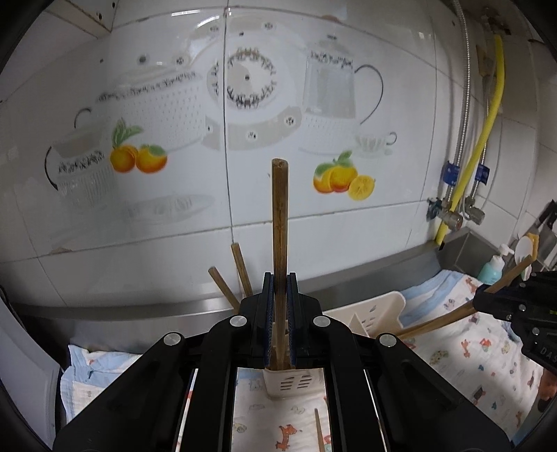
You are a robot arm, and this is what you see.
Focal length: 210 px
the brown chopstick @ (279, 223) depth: 10.4cm.
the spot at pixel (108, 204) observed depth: 18.1cm.
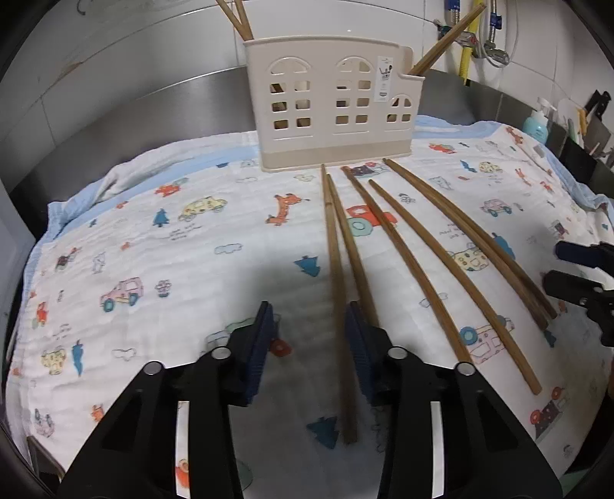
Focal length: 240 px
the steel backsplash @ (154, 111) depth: 22.4cm.
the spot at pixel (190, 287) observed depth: 15.0cm.
